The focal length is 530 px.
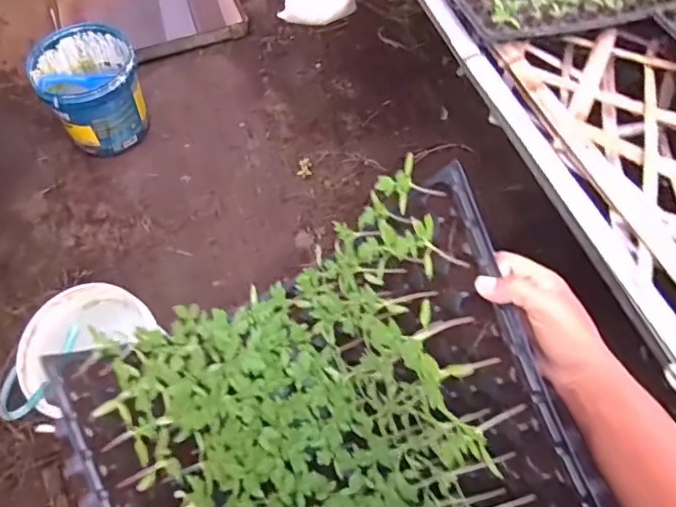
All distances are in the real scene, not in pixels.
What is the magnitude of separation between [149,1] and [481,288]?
211.4 cm

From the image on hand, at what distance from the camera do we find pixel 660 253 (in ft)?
2.270

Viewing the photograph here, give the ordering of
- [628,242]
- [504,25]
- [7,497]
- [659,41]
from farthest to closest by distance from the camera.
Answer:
[7,497]
[659,41]
[504,25]
[628,242]

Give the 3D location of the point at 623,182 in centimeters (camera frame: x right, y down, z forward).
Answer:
(37.4, -9.9, 75.1)

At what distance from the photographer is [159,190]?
161.9 cm

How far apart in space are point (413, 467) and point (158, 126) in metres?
1.516

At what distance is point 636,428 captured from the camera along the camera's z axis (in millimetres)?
400

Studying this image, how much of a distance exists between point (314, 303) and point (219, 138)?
129.5 cm

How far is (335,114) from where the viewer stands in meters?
1.798

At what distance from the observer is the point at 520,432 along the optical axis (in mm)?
429

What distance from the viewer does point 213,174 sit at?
167.6 centimetres

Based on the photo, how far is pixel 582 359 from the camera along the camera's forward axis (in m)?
0.408

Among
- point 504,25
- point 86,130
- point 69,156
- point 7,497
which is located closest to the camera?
point 504,25

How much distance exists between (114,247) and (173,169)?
12.47 inches

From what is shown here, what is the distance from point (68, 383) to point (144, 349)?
0.079 meters

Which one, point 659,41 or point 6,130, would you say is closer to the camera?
point 659,41

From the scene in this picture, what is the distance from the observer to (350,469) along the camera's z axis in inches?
22.10

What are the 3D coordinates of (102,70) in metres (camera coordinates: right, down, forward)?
(-0.765, -0.594, 1.583)

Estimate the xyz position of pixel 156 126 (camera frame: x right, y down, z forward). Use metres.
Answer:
(-0.620, -0.433, 1.708)

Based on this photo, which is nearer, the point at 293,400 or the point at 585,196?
the point at 293,400

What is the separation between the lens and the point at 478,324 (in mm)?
448

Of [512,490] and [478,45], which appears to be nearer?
[512,490]

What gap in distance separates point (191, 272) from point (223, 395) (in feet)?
3.561
